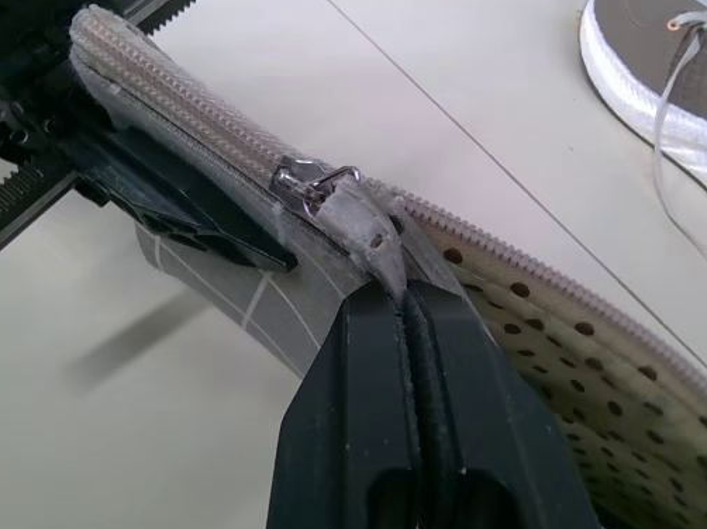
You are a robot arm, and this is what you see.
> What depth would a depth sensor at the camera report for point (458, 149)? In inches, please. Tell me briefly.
By my estimate, point (458, 149) is 12.9 inches from the camera.
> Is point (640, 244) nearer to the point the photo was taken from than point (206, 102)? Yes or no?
no
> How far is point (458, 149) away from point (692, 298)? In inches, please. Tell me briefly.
The estimated distance from point (692, 298) to point (458, 149) is 5.9 inches.
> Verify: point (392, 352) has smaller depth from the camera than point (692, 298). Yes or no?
yes
